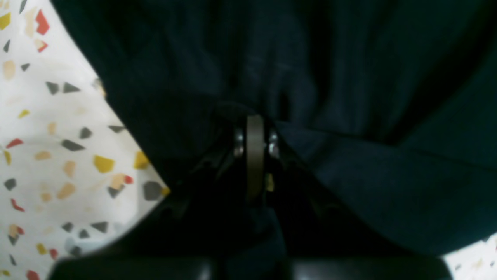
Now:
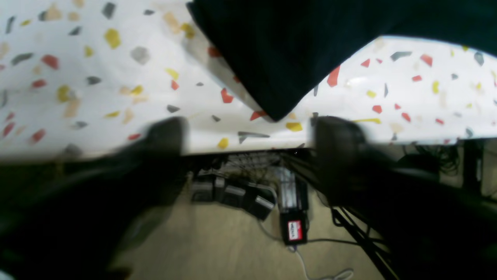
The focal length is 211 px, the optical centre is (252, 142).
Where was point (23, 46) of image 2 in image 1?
out of view
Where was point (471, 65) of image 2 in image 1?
[486, 256]
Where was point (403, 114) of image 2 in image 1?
out of view
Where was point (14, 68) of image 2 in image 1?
out of view
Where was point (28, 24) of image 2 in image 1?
out of view
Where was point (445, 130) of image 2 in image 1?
out of view
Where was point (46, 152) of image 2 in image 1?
out of view
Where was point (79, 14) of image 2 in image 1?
out of view
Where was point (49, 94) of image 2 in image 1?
out of view
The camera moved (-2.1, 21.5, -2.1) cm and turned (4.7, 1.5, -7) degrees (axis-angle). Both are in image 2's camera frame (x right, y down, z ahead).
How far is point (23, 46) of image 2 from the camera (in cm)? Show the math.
In image 1: out of view, so can't triangulate
Depth ≈ 15.5 cm
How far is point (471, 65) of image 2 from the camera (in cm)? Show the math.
In image 1: (486, 256)
Lens distortion: too large to triangulate
Depth ≈ 19.8 cm
